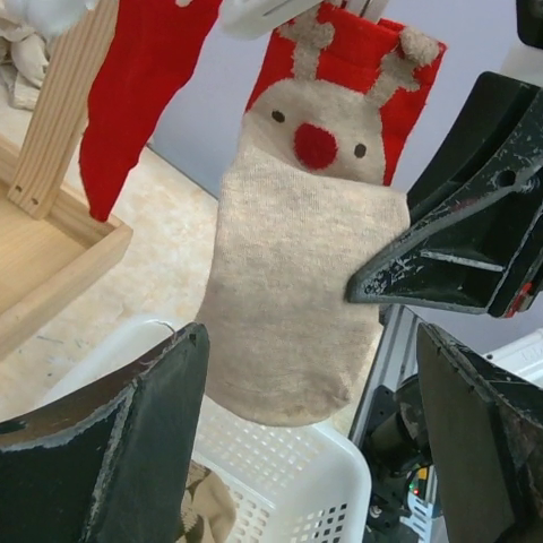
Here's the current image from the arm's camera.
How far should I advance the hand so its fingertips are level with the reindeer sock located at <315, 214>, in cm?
5.6 centimetres
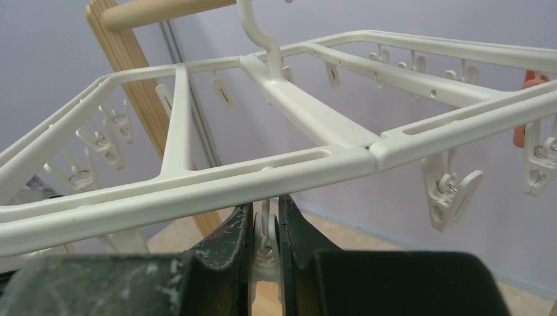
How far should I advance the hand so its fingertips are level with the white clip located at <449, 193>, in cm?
0.9 centimetres
